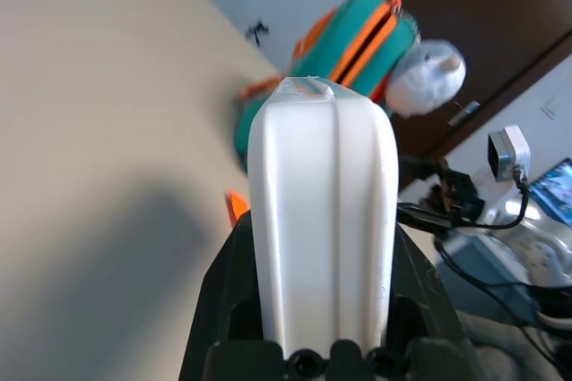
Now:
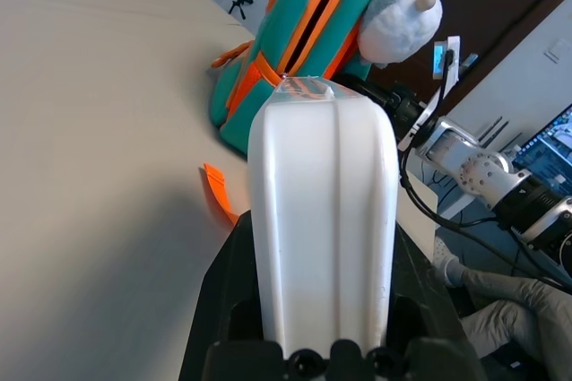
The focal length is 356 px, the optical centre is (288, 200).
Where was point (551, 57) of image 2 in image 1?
[547, 113]
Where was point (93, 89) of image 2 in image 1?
[132, 111]
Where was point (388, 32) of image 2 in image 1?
[415, 88]
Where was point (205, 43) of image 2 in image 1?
[231, 73]
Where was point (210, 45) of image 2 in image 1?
[235, 75]
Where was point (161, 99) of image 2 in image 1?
[192, 126]
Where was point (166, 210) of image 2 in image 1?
[193, 234]
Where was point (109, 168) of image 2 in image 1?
[144, 190]
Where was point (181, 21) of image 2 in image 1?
[210, 50]
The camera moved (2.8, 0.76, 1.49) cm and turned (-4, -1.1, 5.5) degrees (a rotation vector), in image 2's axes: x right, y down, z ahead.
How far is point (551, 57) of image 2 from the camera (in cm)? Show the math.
Same point in image 1: (547, 113)
Lens distortion: small
Without the rotation = (547, 113) rotated by (4, 1.1, -5.5) degrees = (552, 59)
Parallax in y = 59 - 57 = 2 px, too small to triangulate
Depth by eye ~ 217.6 cm
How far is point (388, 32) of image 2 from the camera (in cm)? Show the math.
Same point in image 1: (415, 88)
Lens distortion: small
Without the rotation = (415, 88) rotated by (4, 1.1, -5.5) degrees = (413, 47)
Parallax in x = 413 - 388 = 25 px
Pixels from centre = 413 - 288 = 125 px
Depth = (focal length * move right - pixels from centre * move ahead) / parallax = (356 * 2.8 - 125 * 1.49) / 25 = (996.8 - 186.25) / 25 = 810.55 / 25 = 32.4 cm
